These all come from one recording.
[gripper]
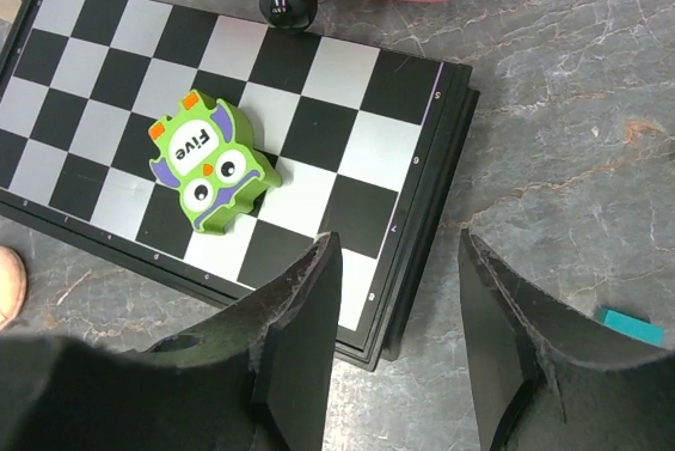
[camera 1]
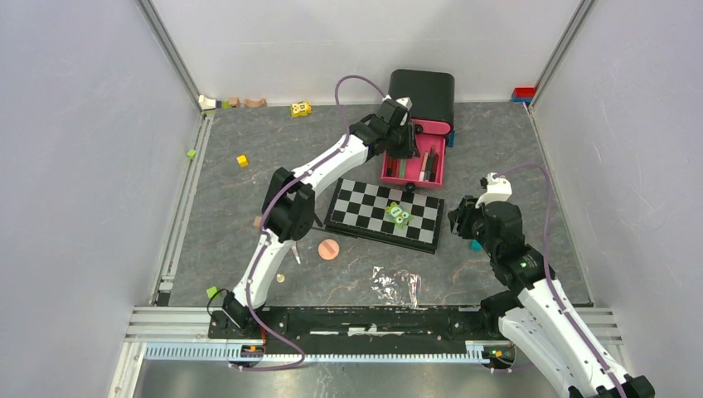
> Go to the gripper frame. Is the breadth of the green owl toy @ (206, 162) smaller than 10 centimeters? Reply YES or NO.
YES
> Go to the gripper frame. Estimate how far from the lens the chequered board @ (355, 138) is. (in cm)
27.0 centimeters
